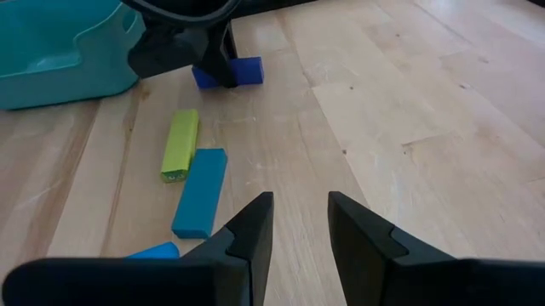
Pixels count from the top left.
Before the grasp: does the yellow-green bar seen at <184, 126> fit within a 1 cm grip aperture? no
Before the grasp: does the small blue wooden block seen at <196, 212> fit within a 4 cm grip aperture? yes
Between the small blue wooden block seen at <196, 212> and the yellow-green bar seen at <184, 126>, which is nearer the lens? small blue wooden block
